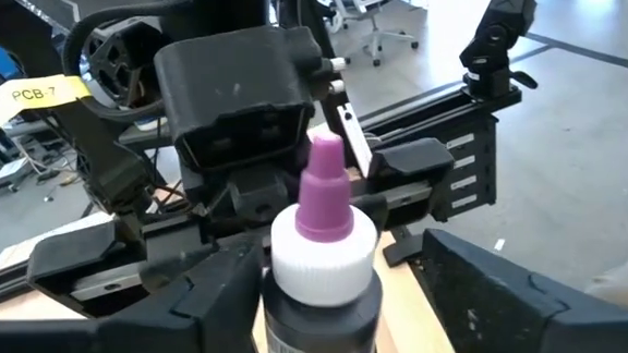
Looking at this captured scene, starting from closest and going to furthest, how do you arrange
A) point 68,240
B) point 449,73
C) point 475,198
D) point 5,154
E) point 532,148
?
1. point 68,240
2. point 475,198
3. point 532,148
4. point 449,73
5. point 5,154

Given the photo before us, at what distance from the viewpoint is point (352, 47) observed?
11.534 ft

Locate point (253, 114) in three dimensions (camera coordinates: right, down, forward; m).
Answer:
(-0.019, -0.020, 0.113)

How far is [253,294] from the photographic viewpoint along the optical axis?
0.092m

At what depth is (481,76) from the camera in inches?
21.44

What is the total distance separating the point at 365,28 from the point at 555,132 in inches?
103.30

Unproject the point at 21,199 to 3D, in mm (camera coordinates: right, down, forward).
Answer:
(-2760, 221, 3245)

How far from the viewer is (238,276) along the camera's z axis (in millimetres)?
79

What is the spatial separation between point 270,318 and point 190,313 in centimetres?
3.8

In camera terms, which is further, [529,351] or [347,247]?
[347,247]

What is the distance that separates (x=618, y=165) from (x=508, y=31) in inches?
52.07

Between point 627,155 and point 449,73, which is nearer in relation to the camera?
point 627,155

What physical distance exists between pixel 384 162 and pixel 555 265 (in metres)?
1.308

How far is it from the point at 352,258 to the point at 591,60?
2.662 metres

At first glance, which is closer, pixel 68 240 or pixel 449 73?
pixel 68 240

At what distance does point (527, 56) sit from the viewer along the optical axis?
7.744 ft

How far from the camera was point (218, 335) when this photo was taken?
69 mm

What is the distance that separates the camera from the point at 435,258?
0.099 m

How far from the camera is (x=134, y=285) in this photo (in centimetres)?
14.3

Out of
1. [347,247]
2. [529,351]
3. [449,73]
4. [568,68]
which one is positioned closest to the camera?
[529,351]

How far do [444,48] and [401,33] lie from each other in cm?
62.1

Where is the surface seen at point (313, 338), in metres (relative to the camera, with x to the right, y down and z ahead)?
(0.000, 0.040, 0.087)

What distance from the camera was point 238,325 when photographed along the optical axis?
0.080 meters
